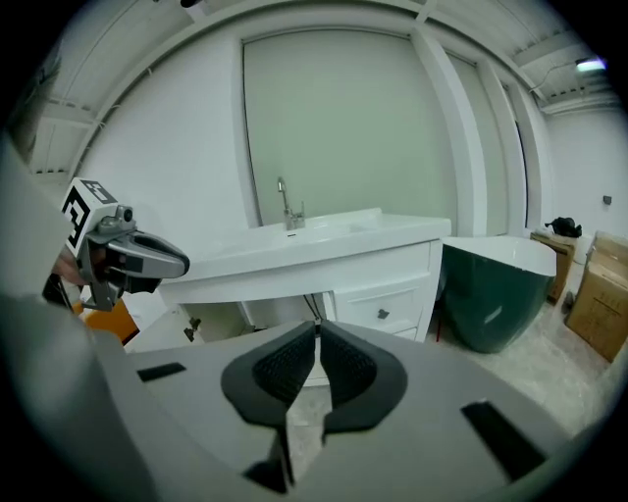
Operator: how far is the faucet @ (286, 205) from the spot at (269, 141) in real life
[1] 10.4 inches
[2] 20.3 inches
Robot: [2]
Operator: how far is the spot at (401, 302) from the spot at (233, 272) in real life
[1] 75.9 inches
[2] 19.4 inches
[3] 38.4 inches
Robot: [2]
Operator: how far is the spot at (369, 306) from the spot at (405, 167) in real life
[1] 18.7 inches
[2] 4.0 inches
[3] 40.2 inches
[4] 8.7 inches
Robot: [3]
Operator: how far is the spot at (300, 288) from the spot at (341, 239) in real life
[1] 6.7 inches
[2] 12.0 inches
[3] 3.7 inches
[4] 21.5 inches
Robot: [1]
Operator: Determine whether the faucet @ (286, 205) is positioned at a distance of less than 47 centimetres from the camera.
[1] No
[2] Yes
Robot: [1]
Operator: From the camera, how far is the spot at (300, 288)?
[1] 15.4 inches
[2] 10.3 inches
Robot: [1]
